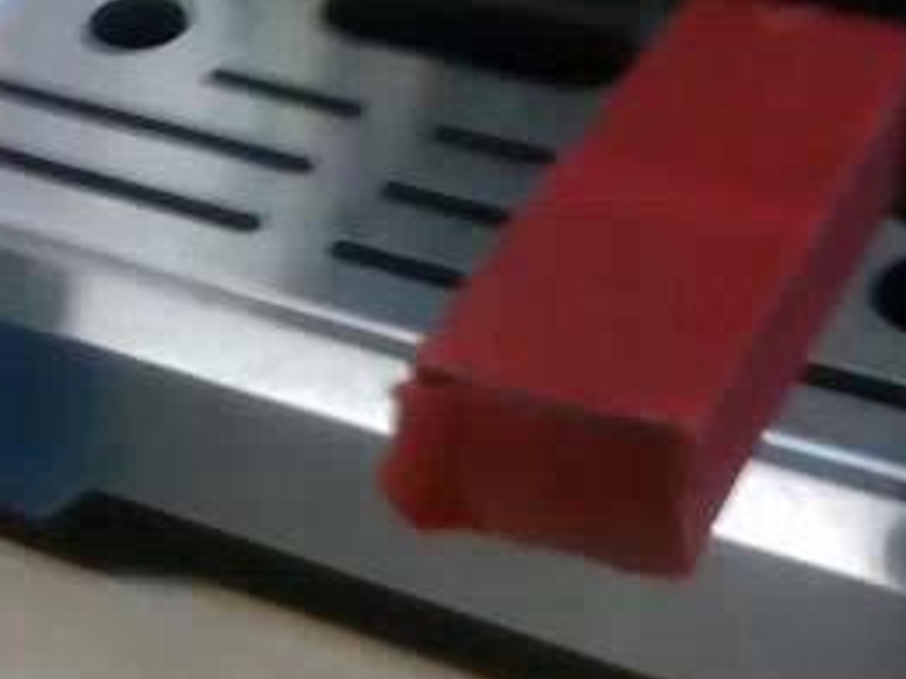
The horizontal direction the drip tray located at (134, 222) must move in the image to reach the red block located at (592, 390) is right.
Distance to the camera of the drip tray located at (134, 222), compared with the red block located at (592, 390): farther.
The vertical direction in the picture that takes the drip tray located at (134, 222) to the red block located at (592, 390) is down.
